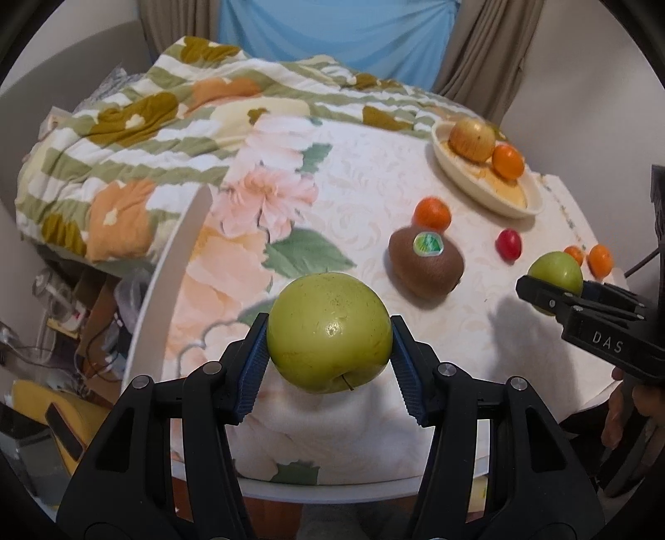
Q: Before I do anything, I need to know how wide the green apple @ (328, 325) is. I need it in inches. No need to be exact.
A: Approximately 2 inches.
Q: Of the two, the green apple @ (328, 325) and the small red fruit @ (509, 242), which is closest to the camera?
A: The green apple.
